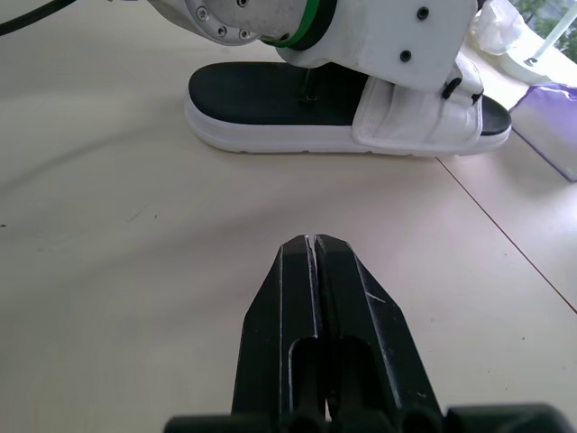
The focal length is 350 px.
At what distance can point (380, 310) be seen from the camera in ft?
0.221

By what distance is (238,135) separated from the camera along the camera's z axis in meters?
0.228

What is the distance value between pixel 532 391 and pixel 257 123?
9.07 inches

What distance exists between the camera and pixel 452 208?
27.0 cm

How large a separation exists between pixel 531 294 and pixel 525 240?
49 millimetres

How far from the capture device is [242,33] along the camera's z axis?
0.177m

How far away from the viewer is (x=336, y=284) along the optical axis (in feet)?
0.234

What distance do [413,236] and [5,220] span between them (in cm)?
24.0

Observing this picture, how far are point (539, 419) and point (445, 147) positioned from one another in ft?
0.790

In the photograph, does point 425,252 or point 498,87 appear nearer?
point 425,252

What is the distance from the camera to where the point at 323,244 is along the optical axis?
0.280 ft

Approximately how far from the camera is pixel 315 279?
0.075 metres

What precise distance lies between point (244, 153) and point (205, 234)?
0.228 feet

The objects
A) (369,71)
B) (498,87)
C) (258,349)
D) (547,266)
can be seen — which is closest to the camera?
(258,349)

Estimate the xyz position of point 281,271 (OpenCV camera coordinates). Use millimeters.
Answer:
(-2, 11, 76)

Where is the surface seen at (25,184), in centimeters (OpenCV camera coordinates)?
(-14.4, -1.8, 18.7)

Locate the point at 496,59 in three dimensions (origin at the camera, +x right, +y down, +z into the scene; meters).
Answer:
(0.275, -0.214, 0.465)

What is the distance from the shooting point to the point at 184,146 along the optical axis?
226 mm

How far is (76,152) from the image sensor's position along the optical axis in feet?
0.673

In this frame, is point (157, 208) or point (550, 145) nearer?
point (157, 208)

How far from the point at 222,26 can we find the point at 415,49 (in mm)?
99

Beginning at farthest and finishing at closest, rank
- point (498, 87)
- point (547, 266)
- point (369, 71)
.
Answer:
1. point (498, 87)
2. point (547, 266)
3. point (369, 71)

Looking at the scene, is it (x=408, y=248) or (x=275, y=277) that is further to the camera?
(x=408, y=248)
